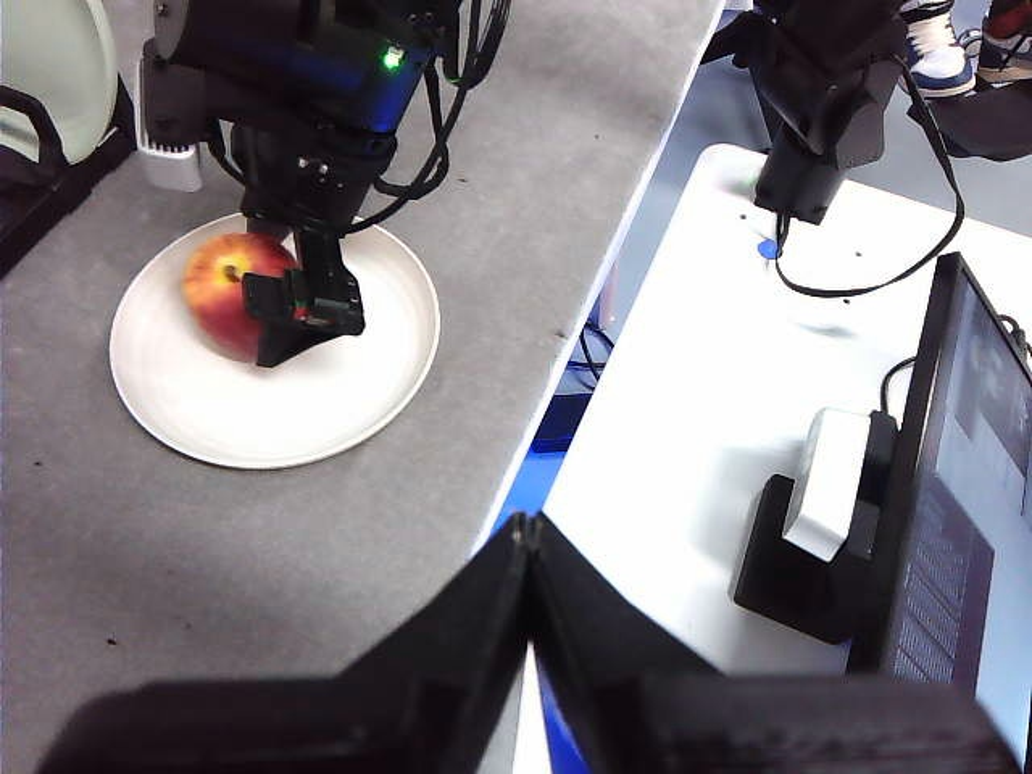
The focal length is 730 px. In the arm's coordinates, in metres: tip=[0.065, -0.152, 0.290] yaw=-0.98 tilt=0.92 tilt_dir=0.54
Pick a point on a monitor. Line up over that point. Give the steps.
Monitor: at (947, 608)
Where the gripper would land: (496, 742)
Error right in the picture ≈ 0.201 m
Error up in the picture ≈ 0.045 m
Picture right, in the arm's axes = (cos(yaw), sin(yaw)) = (cos(-0.98), sin(-0.98)) = (0.557, -0.830)
Picture up, in the arm's axes = (-sin(yaw), cos(yaw)) = (0.830, 0.557)
Move = error right × picture right + error up × picture up = 0.201 × (0.557, -0.830) + 0.045 × (0.830, 0.557) = (0.149, -0.142) m
Goal = tip + move = (0.065, -0.152) + (0.149, -0.142) = (0.214, -0.294) m
Distance to move = √(0.149² + (-0.142)²) = 0.206 m
Lined up already (within 0.02 m)? 0.206 ≥ 0.02, so no
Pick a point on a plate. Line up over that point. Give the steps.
Plate: at (228, 411)
Where the gripper would land: (496, 742)
Error right in the picture ≈ -0.171 m
Error up in the picture ≈ 0.185 m
Picture right, in the arm's axes = (cos(yaw), sin(yaw)) = (cos(-0.98), sin(-0.98)) = (0.557, -0.830)
Picture up, in the arm's axes = (-sin(yaw), cos(yaw)) = (0.830, 0.557)
Move = error right × picture right + error up × picture up = -0.171 × (0.557, -0.830) + 0.185 × (0.830, 0.557) = (0.058, 0.245) m
Goal = tip + move = (0.065, -0.152) + (0.058, 0.245) = (0.123, 0.093) m
Distance to move = √(0.058² + 0.245²) = 0.252 m
Lined up already (within 0.02 m)? 0.252 ≥ 0.02, so no
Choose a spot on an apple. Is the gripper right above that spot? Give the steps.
Apple: at (216, 266)
Where the gripper would land: (496, 742)
Error right in the picture ≈ -0.173 m
Error up in the picture ≈ 0.247 m
Picture right, in the arm's axes = (cos(yaw), sin(yaw)) = (cos(-0.98), sin(-0.98)) = (0.557, -0.830)
Picture up, in the arm's axes = (-sin(yaw), cos(yaw)) = (0.830, 0.557)
Move = error right × picture right + error up × picture up = -0.173 × (0.557, -0.830) + 0.247 × (0.830, 0.557) = (0.109, 0.281) m
Goal = tip + move = (0.065, -0.152) + (0.109, 0.281) = (0.174, 0.129) m
Distance to move = √(0.109² + 0.281²) = 0.301 m
Lined up (within 0.02 m)? 0.301 ≥ 0.02, so no
